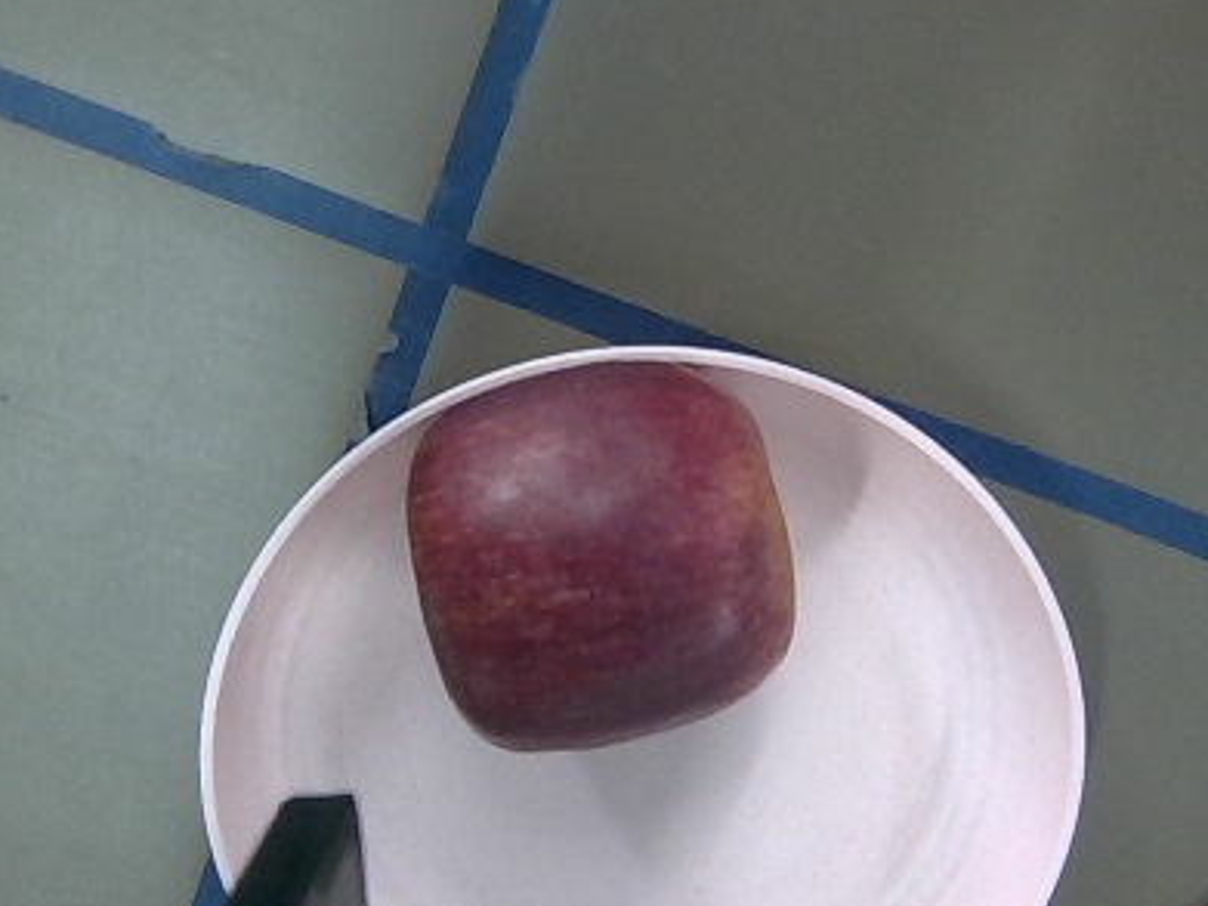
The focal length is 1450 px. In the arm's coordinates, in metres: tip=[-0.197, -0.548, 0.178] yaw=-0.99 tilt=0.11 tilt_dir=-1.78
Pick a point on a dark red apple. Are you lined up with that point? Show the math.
Dark red apple: pixel (591, 505)
Spot straight below the gripper: (722, 536)
Offset right in the image: about -0.022 m
Offset up in the image: about 0.006 m
Image right, in the arm's axes = (cos(yaw), sin(yaw)) = (cos(-0.99), sin(-0.99)) = (0.549, -0.836)
Image up, in the arm's axes = (-sin(yaw), cos(yaw)) = (0.836, 0.549)
Move = offset right * image right + offset up * image up = -0.022 * (0.549, -0.836) + 0.006 * (0.836, 0.549) = (-0.007, 0.022) m
New position = tip + move = (-0.197, -0.548) + (-0.007, 0.022) = (-0.204, -0.526) m
Length of the move = sqrt((-0.007)^2 + 0.022^2) = 0.023 m
Lined up (within 0.02 m)? 0.023 >= 0.02, so no
